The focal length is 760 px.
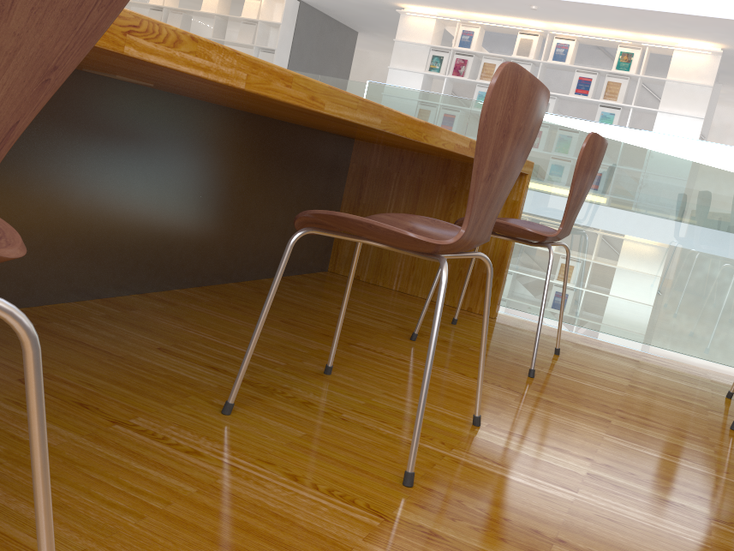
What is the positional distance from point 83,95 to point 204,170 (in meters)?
0.53

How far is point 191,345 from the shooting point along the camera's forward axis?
173 cm

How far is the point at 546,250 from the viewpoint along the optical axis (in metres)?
2.94

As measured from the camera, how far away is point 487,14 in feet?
28.4

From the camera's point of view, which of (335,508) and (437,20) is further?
(437,20)

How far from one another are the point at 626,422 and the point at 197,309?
1151mm

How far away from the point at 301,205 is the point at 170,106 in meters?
0.86

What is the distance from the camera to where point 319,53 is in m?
11.0

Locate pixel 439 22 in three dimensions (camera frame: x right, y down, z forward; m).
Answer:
(0.89, -3.08, 9.24)

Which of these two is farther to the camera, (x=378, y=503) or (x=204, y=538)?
(x=378, y=503)

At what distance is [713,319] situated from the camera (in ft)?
9.07

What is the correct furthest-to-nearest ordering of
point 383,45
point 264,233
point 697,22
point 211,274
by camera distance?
point 383,45, point 697,22, point 264,233, point 211,274

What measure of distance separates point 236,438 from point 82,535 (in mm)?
395

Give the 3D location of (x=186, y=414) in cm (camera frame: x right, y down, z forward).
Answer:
(-32, 24, 133)

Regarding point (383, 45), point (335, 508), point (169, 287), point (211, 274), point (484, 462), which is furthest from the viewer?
point (383, 45)

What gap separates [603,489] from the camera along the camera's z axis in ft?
4.60

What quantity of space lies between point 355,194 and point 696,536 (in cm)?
206

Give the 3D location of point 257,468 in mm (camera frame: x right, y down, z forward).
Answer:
(-170, 299, 1180)

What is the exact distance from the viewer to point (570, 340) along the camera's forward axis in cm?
279

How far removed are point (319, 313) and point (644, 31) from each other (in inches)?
270

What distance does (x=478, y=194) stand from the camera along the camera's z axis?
127 cm

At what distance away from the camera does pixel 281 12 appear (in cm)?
1028

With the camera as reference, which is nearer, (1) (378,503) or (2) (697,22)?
(1) (378,503)
